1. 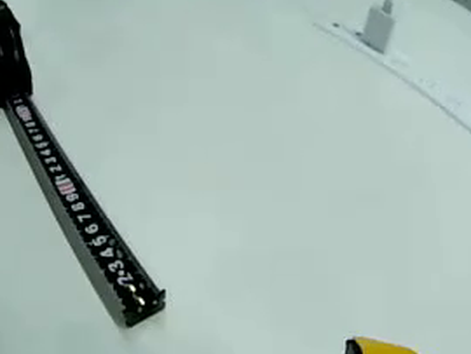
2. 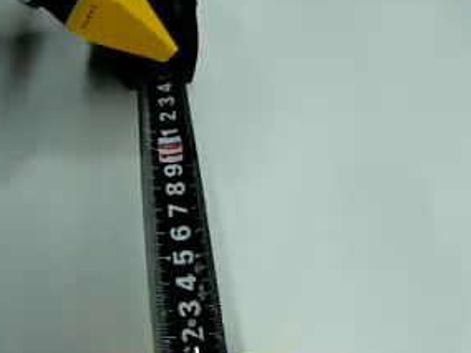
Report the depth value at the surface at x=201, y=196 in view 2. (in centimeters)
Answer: 13.0
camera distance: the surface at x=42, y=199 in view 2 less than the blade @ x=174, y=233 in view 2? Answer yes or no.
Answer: no
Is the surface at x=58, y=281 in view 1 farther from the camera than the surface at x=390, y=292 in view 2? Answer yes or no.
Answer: yes
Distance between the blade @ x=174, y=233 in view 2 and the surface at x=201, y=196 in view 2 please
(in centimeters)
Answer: 1.7
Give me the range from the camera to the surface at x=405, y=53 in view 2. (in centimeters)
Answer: 21.3
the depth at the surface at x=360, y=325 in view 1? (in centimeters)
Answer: 20.2
